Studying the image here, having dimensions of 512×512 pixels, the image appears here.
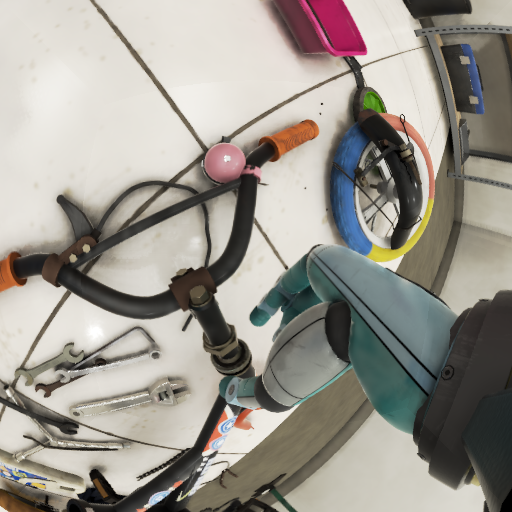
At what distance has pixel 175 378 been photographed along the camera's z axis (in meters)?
0.269

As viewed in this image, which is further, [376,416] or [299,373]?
[376,416]

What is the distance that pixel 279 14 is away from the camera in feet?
0.641

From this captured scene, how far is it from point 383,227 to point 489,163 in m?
1.531

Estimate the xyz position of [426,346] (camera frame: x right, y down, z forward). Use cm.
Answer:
(4.7, 2.5, 4.6)

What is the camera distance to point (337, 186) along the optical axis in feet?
1.031

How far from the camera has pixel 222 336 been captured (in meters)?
0.182

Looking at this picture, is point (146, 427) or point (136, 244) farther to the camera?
point (146, 427)

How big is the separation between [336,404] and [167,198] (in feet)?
3.024

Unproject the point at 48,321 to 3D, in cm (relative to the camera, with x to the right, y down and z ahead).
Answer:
(-22.2, 7.0, 15.9)

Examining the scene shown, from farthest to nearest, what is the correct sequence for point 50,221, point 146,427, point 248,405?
point 146,427
point 50,221
point 248,405

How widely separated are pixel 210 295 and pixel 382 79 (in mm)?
619

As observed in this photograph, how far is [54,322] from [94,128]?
201 millimetres

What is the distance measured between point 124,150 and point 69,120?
6.9 cm

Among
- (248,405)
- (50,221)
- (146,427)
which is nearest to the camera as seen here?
(248,405)

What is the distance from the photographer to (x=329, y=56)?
26.7cm

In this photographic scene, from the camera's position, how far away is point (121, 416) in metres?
0.229

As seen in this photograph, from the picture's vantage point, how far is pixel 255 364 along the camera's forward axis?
1.158ft

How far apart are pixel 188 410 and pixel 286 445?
0.563 meters

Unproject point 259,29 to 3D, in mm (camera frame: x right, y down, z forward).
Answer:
(5, -309, 193)

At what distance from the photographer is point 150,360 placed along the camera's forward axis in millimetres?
241

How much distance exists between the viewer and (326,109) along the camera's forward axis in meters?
0.294

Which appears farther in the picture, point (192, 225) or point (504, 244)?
point (504, 244)
